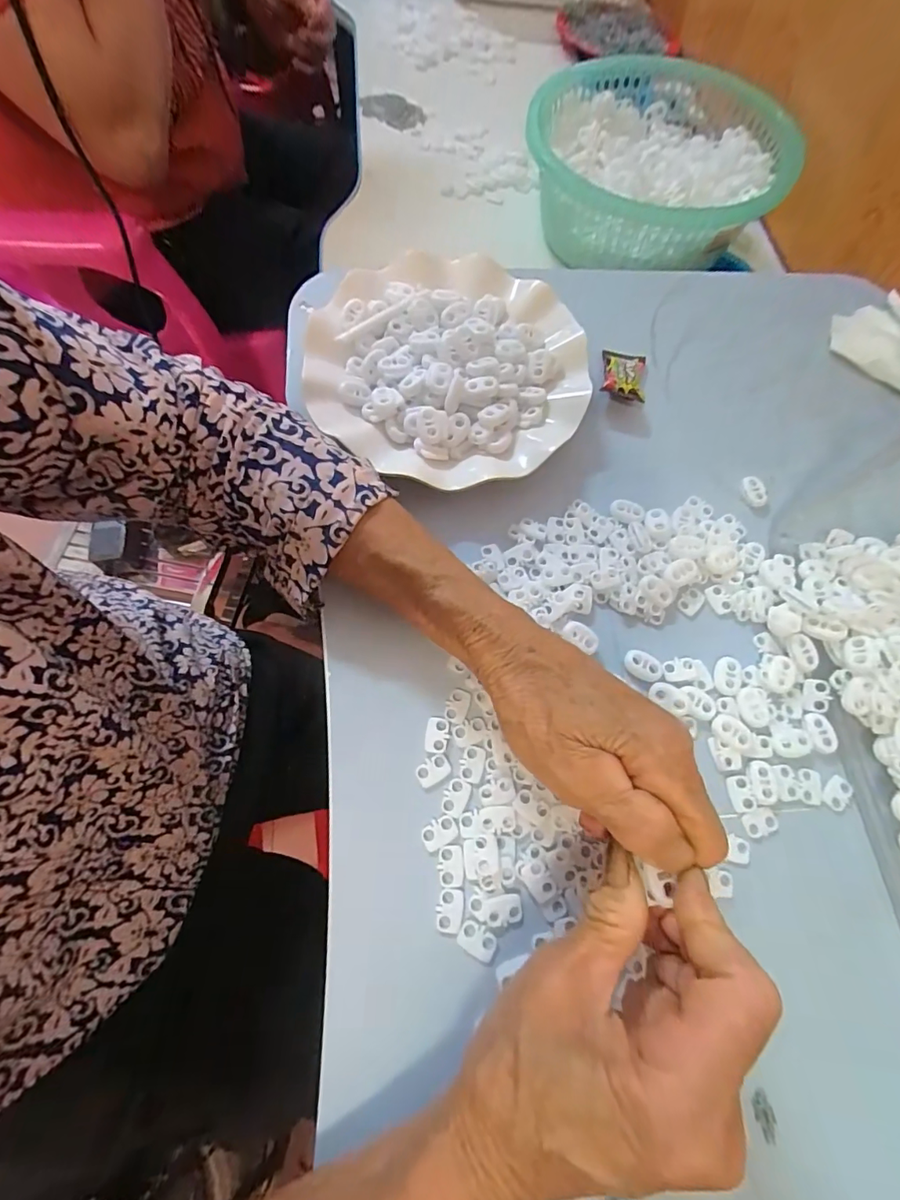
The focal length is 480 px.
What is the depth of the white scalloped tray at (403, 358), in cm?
32.9
